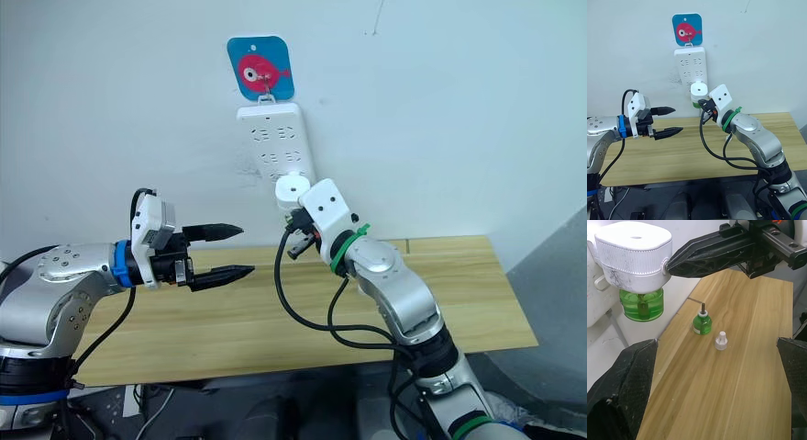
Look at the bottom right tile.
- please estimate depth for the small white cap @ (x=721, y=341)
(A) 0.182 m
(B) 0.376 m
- B
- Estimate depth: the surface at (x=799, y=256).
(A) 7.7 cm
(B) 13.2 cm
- B
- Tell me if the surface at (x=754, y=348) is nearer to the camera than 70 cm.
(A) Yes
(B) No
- A
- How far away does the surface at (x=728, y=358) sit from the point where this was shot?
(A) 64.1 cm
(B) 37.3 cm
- B
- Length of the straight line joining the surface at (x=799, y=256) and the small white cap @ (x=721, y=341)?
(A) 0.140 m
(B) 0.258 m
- B
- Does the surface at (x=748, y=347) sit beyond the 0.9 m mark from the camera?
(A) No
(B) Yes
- A
